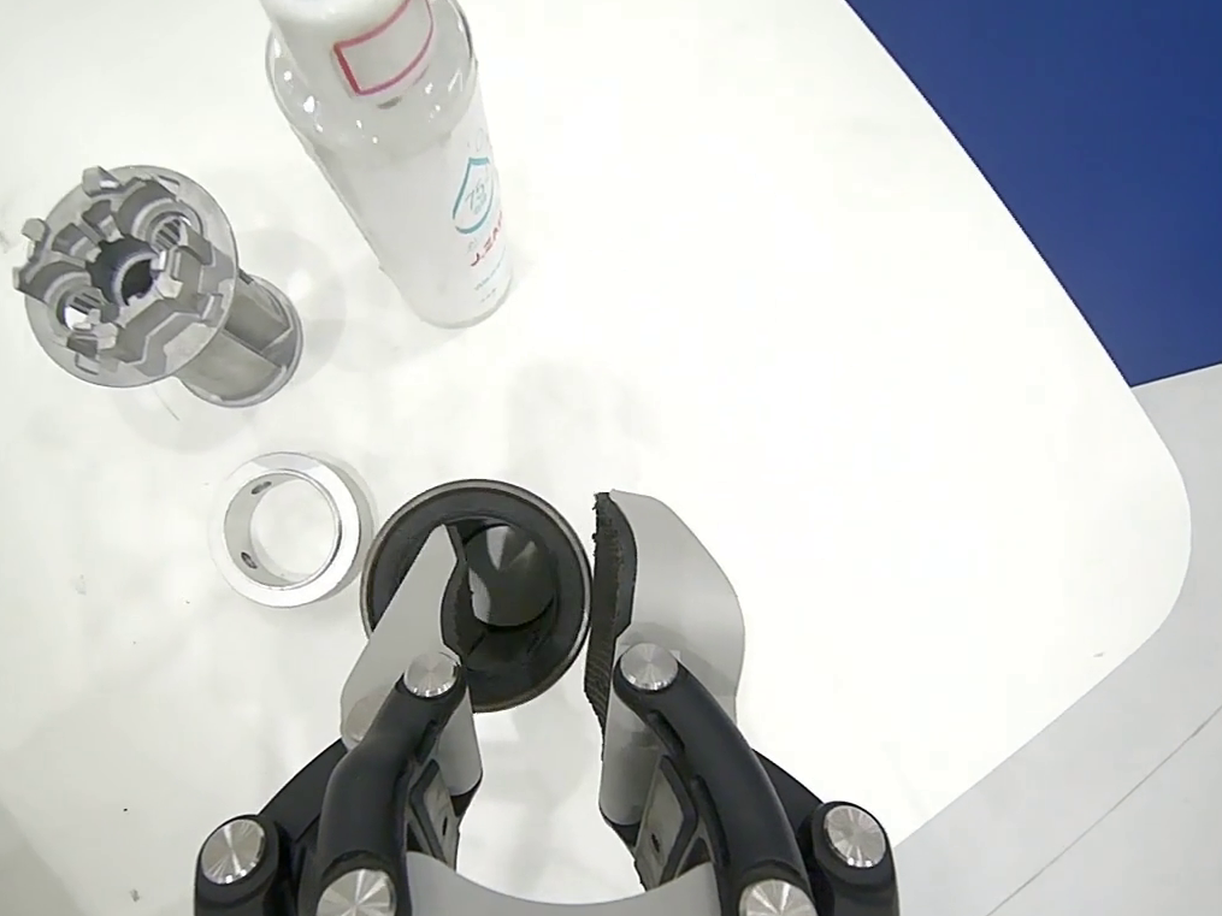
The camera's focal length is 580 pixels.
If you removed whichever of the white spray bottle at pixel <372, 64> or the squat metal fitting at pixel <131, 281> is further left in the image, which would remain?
the white spray bottle

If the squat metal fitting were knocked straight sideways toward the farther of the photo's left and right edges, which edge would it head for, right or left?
right

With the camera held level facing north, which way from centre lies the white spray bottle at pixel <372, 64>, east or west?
west

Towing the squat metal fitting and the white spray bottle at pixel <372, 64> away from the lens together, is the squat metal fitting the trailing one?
no

